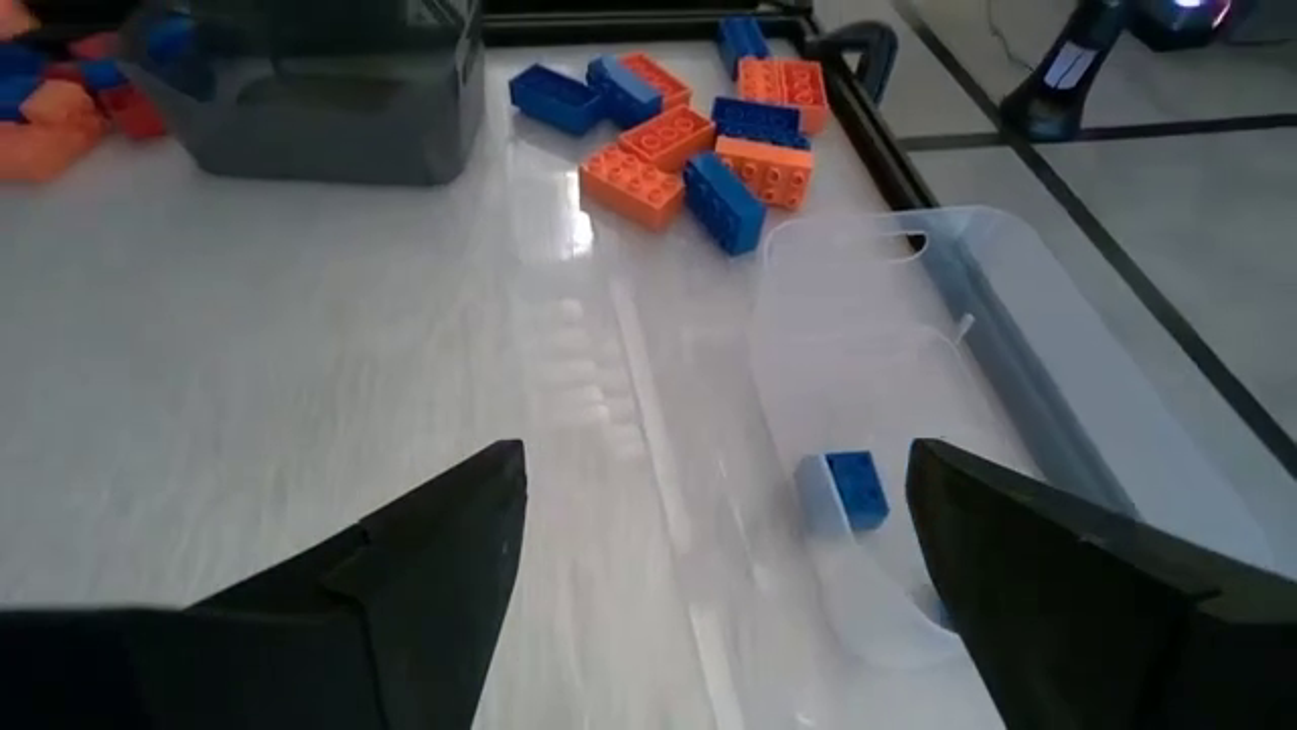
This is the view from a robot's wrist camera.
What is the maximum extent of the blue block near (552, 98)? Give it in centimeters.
7.2 cm
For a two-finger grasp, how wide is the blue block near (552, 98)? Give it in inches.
1.4 in
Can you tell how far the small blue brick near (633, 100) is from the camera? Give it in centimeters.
45.7 cm
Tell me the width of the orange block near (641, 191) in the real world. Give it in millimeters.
35 mm
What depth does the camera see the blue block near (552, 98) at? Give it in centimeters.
46.7 cm
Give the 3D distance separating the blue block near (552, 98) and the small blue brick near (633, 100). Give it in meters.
0.059 m
